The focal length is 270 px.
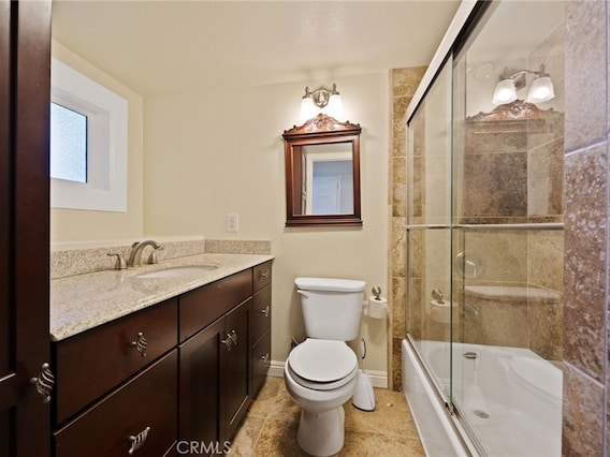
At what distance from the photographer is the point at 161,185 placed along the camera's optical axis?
205 centimetres

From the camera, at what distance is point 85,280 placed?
100cm

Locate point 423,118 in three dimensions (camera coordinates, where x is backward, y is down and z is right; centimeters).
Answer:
(-164, -65, 70)

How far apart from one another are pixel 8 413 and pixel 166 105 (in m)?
2.12

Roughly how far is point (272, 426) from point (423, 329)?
1010mm

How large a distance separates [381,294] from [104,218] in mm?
1894

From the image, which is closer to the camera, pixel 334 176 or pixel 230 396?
pixel 230 396

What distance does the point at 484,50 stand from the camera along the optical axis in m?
1.27

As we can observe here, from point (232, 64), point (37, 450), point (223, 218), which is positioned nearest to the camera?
point (37, 450)

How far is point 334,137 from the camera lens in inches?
72.5

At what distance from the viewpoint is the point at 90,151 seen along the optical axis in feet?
5.49

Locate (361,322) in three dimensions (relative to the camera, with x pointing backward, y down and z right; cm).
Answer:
(-183, 63, 37)

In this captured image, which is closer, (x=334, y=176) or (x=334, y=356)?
(x=334, y=356)

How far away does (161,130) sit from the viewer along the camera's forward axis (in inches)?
80.2

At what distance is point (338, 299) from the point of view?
1668mm

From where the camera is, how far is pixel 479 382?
136 centimetres

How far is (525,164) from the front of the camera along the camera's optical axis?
1391 mm

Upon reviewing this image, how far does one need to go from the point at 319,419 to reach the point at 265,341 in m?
0.62

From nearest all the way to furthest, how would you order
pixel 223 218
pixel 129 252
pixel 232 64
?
pixel 129 252 < pixel 232 64 < pixel 223 218

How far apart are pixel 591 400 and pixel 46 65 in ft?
3.21

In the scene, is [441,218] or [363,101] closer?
[441,218]

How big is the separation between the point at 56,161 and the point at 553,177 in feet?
8.27

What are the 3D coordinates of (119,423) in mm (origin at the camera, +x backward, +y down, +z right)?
(-656, 487, -464)
